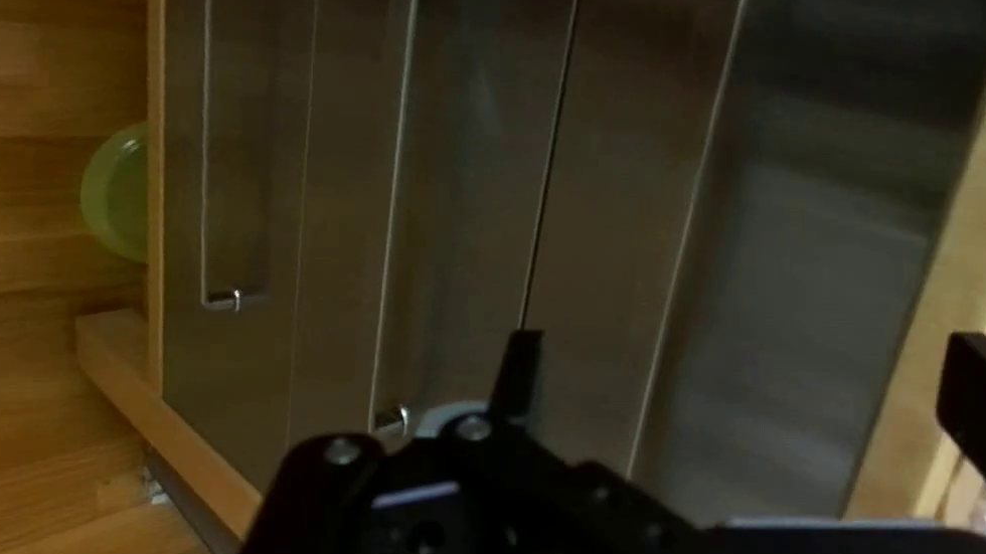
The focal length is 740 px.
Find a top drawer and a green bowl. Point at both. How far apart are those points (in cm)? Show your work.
Top drawer: at (829, 242), depth ≈ 28.0 cm
Green bowl: at (120, 191), depth ≈ 84.2 cm
Offset in the image plane ≈ 64.0 cm
Depth offset = 84.2 - 28.0 = 56.2 cm
Distance = √(offset in the image plane² + depth offset²) = √(64.0² + 56.2²) = 85.2 cm
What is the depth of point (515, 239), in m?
0.400
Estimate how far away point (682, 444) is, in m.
0.334
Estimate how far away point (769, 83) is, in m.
0.289
